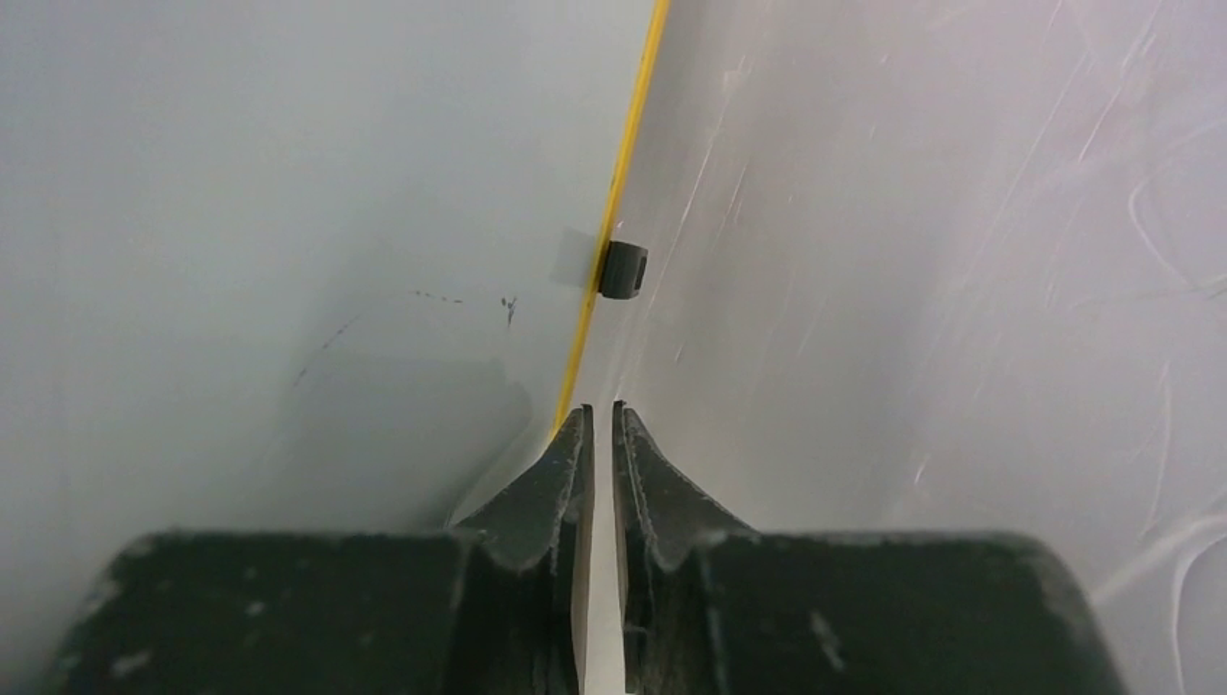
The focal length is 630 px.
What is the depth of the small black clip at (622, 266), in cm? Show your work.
Actual size ≈ 1.4 cm
Endpoints: (618, 300), (626, 244)
Size in the image = sqrt((626 - 618)^2 + (300 - 244)^2) = 57 px
Depth = focal length * actual size / size in the image = 630 * 1.4 / 57 = 15.5 cm
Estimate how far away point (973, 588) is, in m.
0.032
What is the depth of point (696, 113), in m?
0.167
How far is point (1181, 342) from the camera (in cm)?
9.9
